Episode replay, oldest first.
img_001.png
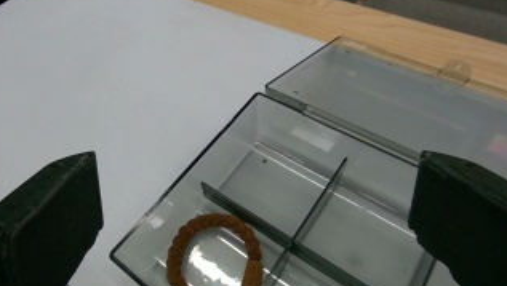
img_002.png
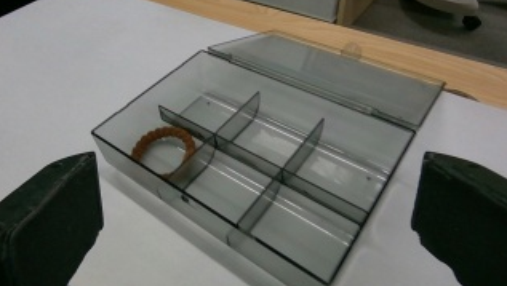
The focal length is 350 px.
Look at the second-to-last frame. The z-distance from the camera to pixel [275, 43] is 12.1 inches.
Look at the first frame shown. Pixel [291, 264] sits 7.6 inches from the camera.
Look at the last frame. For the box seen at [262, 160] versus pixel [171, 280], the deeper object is the box seen at [262, 160].
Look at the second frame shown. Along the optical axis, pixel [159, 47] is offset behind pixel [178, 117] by 4.3 inches.
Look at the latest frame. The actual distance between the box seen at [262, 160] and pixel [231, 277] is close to 3.2 inches.
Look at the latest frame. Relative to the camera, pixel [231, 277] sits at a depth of 8.3 inches.
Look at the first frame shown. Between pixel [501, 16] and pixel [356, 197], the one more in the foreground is pixel [356, 197].
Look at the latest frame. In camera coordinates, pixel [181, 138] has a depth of 11.0 inches.
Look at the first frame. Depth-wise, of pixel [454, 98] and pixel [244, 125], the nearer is pixel [244, 125].
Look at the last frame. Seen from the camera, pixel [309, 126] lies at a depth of 11.4 inches.
